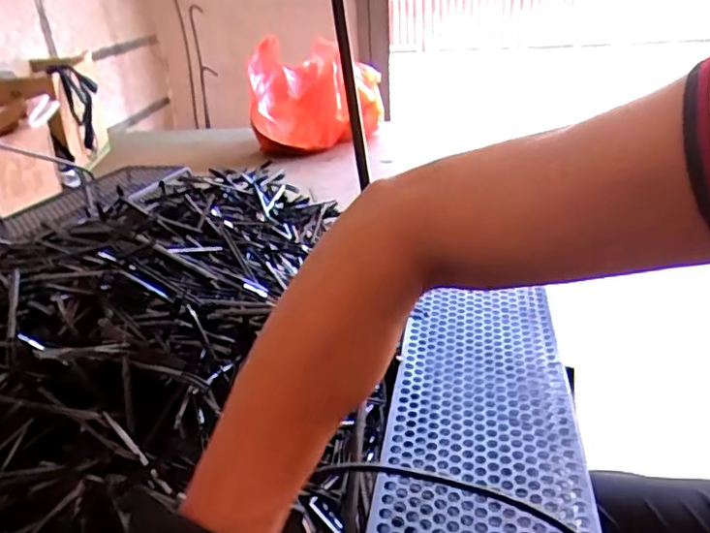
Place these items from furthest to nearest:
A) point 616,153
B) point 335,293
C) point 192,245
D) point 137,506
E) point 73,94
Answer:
point 73,94 → point 192,245 → point 137,506 → point 335,293 → point 616,153

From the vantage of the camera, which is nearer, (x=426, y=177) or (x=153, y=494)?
(x=426, y=177)

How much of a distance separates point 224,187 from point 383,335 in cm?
44.0

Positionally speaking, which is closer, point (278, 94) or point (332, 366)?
point (332, 366)

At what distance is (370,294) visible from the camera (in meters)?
0.296

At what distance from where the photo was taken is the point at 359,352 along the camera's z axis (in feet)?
0.990

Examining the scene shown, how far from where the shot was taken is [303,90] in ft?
4.516

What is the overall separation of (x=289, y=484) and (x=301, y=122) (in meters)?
1.156

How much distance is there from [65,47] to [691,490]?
157.1 centimetres

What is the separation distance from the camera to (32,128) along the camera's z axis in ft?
3.577

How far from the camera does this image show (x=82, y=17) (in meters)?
1.523

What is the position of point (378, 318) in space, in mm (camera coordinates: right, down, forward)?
(12, 26, 303)

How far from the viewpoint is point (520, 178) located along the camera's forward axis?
0.281 meters

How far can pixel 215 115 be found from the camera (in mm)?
2042

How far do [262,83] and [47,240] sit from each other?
864 mm

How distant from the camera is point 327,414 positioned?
296mm

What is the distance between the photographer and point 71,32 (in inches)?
59.05

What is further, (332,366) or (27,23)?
(27,23)

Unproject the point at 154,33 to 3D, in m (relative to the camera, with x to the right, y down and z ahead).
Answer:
(-0.611, -0.710, 1.845)

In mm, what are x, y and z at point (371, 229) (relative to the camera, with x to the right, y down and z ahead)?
(8, -19, 302)

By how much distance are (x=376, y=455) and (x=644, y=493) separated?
258 millimetres

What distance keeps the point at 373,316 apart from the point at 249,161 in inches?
46.23

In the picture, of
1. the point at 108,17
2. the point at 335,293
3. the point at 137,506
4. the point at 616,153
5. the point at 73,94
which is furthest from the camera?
the point at 108,17
